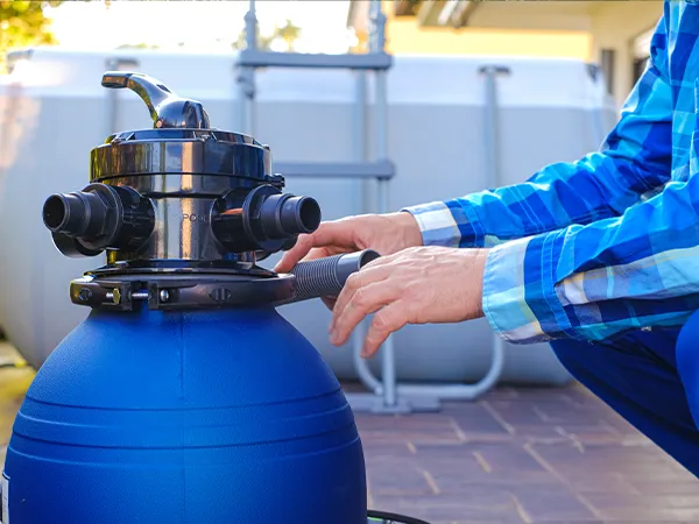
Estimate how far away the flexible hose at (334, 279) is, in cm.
108.6
